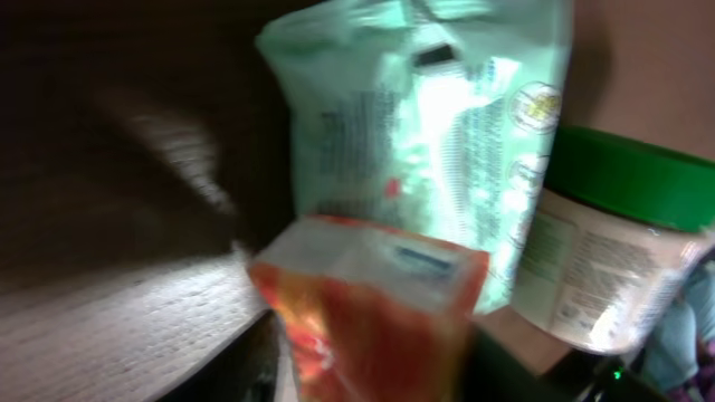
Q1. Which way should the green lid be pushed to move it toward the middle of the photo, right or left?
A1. left

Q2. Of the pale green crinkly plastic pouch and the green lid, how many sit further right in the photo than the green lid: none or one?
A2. none

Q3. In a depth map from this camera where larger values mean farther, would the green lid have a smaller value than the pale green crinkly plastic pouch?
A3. no

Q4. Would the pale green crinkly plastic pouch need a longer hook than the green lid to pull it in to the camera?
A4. no

